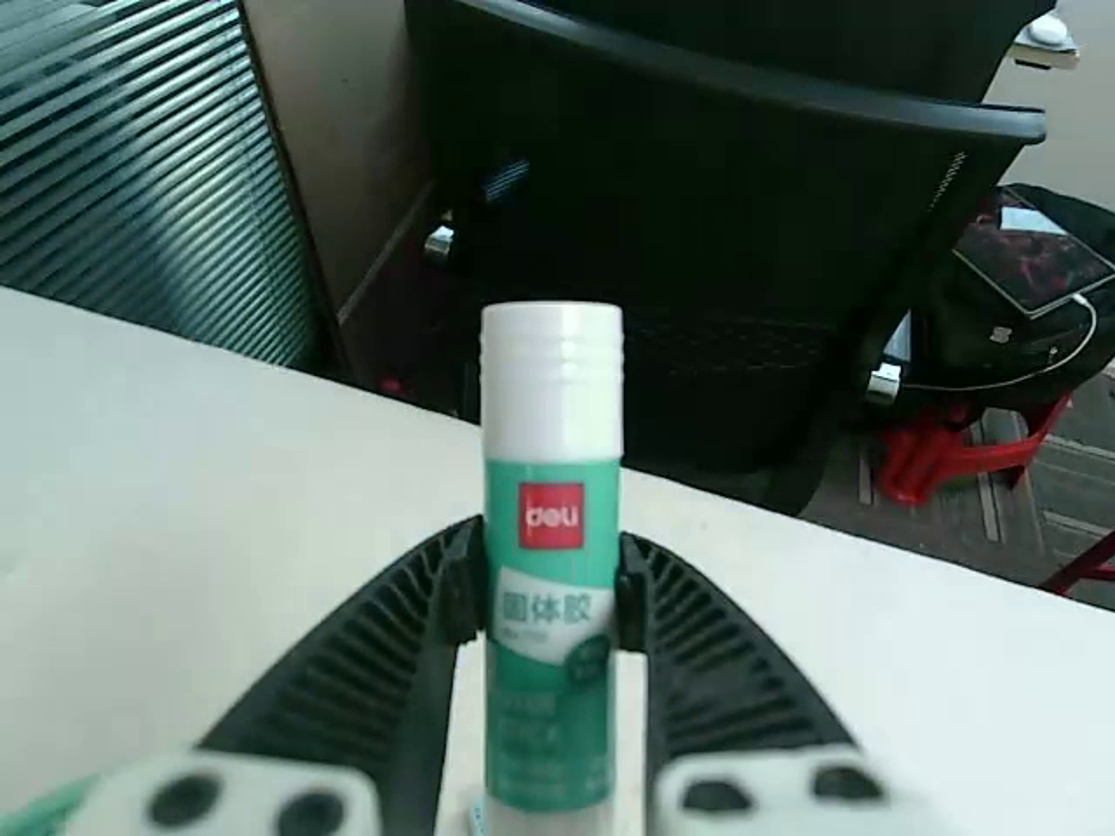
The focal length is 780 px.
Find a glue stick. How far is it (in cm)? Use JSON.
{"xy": [551, 356], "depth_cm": 12.5}
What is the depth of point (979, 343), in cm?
129.5
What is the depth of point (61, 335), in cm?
55.8
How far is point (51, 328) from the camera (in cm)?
56.1
